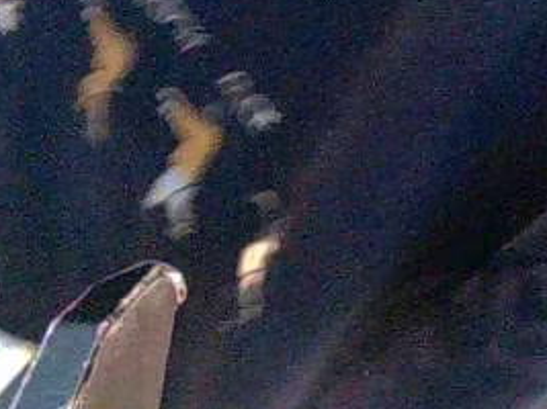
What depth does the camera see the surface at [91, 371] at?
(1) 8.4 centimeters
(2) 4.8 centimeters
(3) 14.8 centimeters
1
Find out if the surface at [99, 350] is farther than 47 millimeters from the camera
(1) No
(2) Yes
2
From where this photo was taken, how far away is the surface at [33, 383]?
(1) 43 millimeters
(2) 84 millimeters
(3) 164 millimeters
2
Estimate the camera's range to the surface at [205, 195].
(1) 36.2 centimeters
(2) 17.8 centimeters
1
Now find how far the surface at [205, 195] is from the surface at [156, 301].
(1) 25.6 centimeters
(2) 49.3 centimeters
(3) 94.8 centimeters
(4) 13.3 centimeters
1
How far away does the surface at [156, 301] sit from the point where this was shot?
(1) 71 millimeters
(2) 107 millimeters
2
